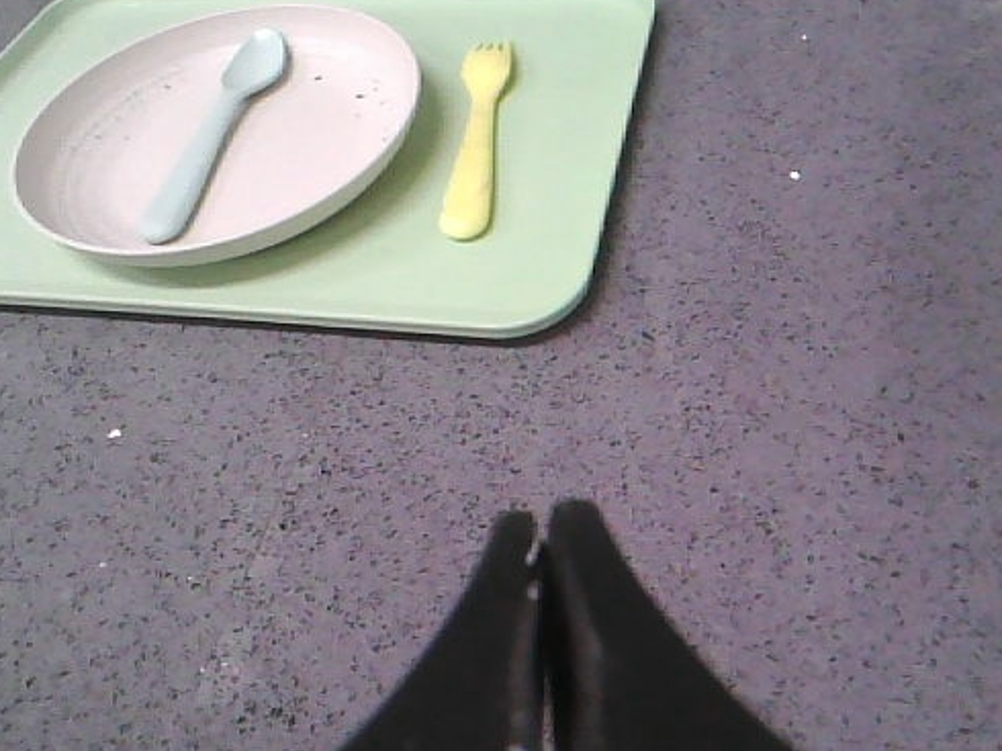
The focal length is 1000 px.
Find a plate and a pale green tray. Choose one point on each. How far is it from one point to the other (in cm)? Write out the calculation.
Plate: at (324, 131), depth ~ 50.6 cm
Pale green tray: at (373, 269), depth ~ 43.6 cm
Offset across the image ~ 8.0 cm
Depth offset = 50.6 - 43.6 = 7.0 cm
Distance = sqrt(offset across the image**2 + depth offset**2) = sqrt(8.0**2 + 7.0**2) = 10.6 cm
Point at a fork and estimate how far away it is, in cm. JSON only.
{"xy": [487, 66], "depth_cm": 52.1}
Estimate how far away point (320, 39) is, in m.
0.55
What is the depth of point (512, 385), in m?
0.39
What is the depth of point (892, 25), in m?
0.52
